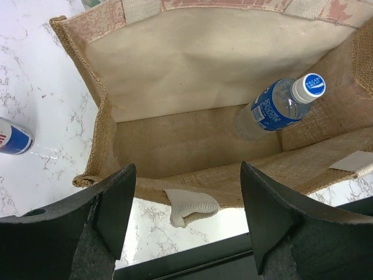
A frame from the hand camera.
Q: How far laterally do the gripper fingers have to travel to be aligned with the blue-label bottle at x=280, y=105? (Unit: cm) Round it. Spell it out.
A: twelve centimetres to the right
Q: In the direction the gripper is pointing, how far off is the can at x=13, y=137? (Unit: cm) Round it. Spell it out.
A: fourteen centimetres
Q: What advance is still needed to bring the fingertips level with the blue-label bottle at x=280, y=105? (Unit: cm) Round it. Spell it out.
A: fourteen centimetres
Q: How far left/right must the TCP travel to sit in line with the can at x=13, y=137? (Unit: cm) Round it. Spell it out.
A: twenty-seven centimetres to the left
